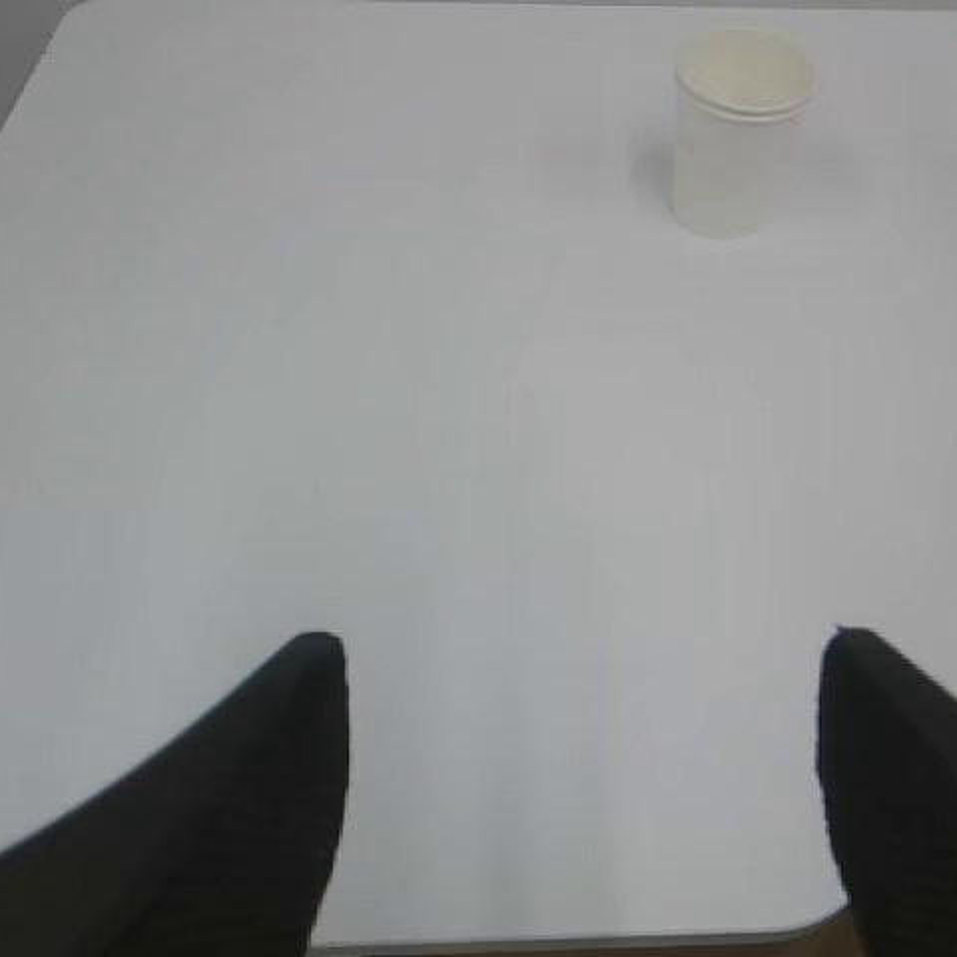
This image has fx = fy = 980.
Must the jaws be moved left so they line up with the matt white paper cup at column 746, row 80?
no
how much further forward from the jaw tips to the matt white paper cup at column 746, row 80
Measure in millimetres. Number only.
422
